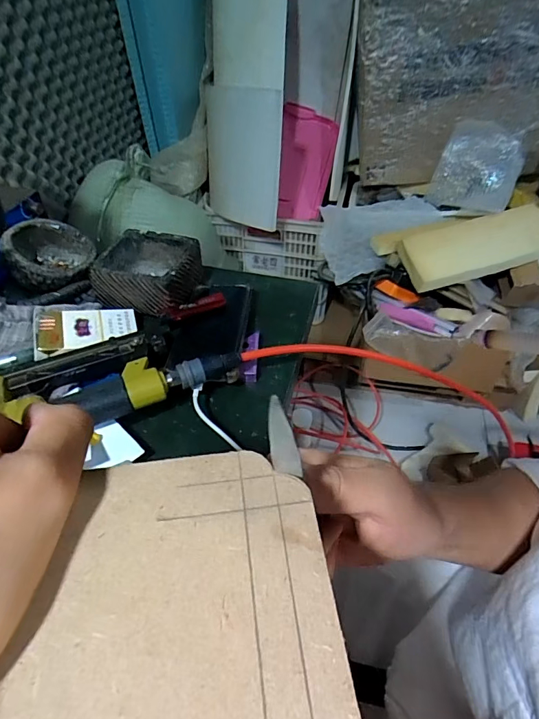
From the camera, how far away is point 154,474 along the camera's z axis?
13.3cm

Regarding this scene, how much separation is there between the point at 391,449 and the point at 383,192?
31.13 inches

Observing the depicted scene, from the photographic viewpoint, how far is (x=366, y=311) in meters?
1.153

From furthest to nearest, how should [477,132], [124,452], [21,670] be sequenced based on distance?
[477,132], [124,452], [21,670]

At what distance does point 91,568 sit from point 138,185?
2.959ft

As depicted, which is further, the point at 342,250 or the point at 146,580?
the point at 342,250

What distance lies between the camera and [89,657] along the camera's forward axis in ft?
0.326

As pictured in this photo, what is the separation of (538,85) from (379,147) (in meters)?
0.406

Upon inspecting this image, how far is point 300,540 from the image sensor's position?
11.8 cm

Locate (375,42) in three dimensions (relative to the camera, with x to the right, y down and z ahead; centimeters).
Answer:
(27.0, -80.4, 107.2)

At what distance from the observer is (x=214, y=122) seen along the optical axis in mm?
1127

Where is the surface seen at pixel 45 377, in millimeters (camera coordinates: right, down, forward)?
(-219, 18, 412)

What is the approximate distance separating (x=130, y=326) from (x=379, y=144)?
3.528ft

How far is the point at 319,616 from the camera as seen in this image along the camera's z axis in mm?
105

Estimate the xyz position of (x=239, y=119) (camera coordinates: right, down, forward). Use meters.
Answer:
(-0.076, -0.613, 1.076)

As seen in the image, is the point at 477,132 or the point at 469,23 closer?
the point at 469,23

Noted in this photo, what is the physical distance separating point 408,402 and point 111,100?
46.40 inches

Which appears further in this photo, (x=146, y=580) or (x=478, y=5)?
(x=478, y=5)

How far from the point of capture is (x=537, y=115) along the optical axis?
111.7 centimetres

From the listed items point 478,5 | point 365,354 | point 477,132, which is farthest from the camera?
point 477,132

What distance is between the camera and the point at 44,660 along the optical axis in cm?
9.9

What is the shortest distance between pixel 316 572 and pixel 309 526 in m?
0.012

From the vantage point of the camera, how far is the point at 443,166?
1.239 meters
